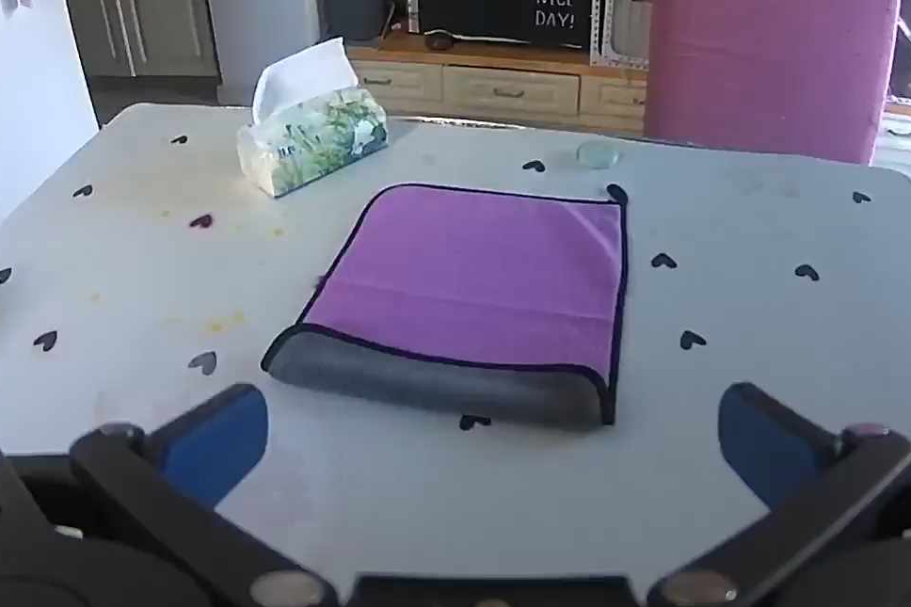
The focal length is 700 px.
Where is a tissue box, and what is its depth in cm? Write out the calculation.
Pixel: (303, 143)
Edge pixels: (243, 171), (379, 106)
Size in the image = √((379 − 243)² + (171 − 106)²) = 151 px
Physical size ≈ 18.9 cm
Depth = focal length × physical size / size in the image = 700 × 18.9 / 151 = 87.6 cm
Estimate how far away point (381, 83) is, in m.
2.514
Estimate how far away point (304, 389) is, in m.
0.573
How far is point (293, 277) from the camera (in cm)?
69.6
